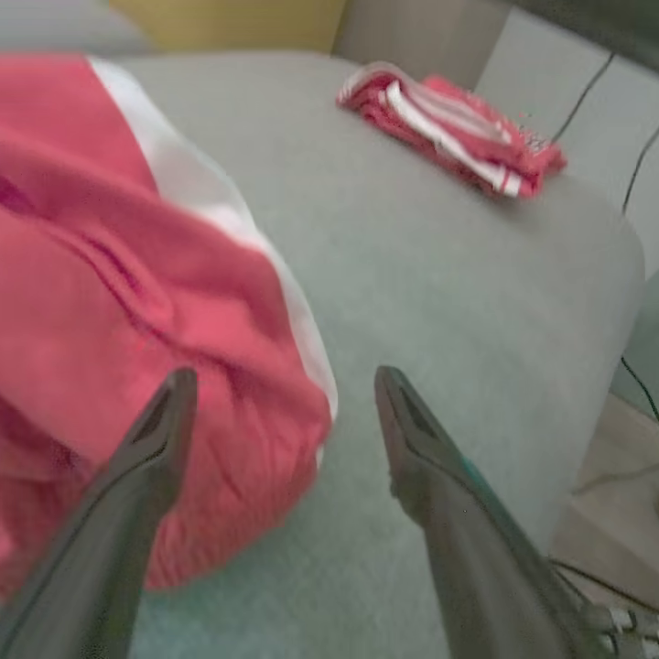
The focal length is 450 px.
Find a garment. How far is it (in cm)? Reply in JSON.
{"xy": [433, 115], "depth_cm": 35.3}
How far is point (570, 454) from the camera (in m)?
0.23
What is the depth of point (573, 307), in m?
0.30
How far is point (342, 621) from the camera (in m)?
0.15
